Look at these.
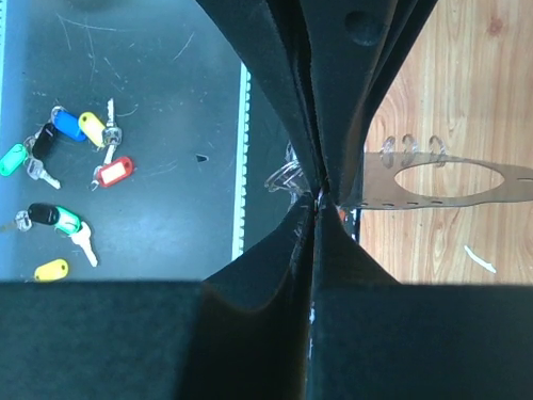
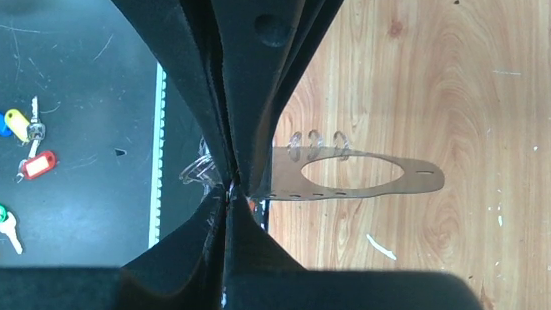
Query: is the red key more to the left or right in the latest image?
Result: left
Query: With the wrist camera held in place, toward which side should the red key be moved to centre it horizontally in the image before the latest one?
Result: right
